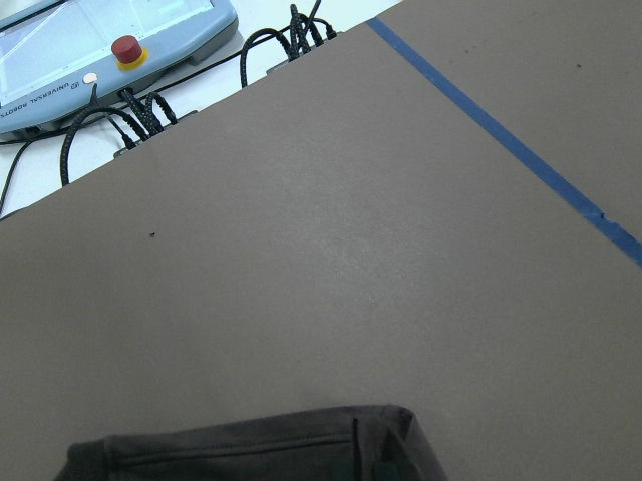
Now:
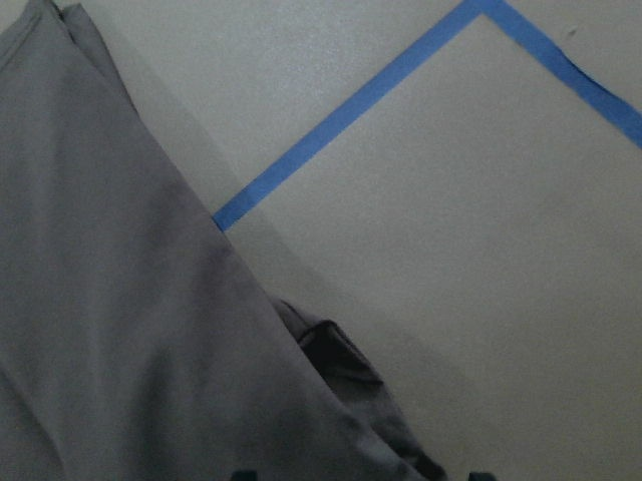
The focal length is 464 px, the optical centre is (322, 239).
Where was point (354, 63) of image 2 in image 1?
out of view
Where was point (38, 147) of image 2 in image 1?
out of view
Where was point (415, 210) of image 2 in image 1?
out of view
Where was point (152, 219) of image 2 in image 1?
out of view
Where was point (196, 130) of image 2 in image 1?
out of view
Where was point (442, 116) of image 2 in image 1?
out of view
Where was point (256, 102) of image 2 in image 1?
out of view
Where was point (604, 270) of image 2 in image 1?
out of view
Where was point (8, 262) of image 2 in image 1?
out of view
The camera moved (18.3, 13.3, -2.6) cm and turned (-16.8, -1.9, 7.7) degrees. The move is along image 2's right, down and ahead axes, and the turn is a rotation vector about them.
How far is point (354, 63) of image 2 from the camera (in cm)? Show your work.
Same point in image 1: out of view, so can't triangulate
Depth ~ 20.7 cm
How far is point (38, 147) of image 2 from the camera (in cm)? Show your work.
Same point in image 1: out of view, so can't triangulate
Depth ~ 23.8 cm
